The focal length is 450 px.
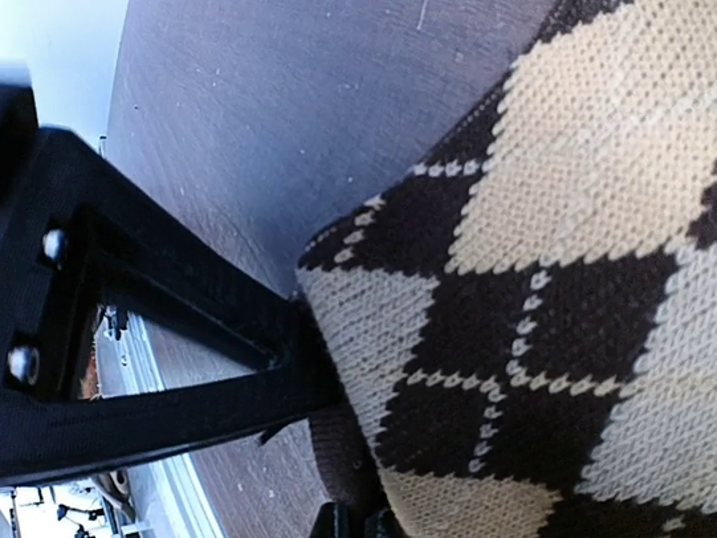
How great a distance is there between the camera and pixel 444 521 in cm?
7.1

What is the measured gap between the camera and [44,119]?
1.576 ft

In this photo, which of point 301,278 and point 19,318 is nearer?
point 19,318

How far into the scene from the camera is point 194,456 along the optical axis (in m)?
0.221

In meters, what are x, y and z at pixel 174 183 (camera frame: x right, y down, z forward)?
(-0.094, -0.044, 0.213)

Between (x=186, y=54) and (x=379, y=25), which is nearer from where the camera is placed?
(x=379, y=25)

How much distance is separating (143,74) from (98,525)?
12.124ft

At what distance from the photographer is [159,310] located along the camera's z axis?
0.100m

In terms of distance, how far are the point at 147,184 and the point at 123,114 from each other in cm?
16.2

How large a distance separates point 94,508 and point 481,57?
3.829m

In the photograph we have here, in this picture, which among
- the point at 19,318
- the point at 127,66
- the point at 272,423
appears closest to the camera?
the point at 19,318

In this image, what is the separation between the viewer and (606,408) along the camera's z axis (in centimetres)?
4.9

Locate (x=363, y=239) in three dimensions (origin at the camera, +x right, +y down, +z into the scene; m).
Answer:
(0.001, -0.005, 0.080)

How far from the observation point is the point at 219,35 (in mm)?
161

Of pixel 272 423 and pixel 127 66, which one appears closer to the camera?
pixel 272 423

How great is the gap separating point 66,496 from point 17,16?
3515mm

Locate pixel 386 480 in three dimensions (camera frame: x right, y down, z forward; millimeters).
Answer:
(5, 40, 79)

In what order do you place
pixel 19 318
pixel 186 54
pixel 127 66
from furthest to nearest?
pixel 127 66
pixel 186 54
pixel 19 318

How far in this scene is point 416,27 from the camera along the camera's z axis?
0.078 m

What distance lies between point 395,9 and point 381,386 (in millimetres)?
74

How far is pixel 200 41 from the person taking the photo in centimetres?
17.9

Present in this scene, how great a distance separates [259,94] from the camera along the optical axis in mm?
131
